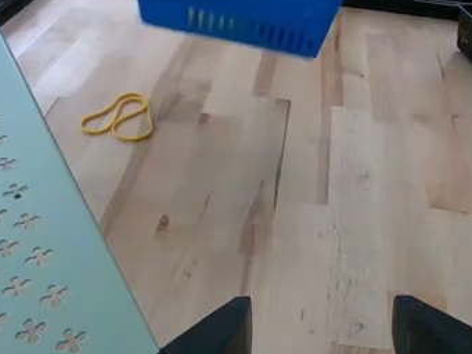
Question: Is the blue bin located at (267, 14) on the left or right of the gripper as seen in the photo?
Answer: In the photo, the blue bin located at (267, 14) is found to the left of the gripper.

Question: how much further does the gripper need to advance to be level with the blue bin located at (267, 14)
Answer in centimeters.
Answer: The gripper's remaining advance to be level with the blue bin located at (267, 14) is 25.7 cm.

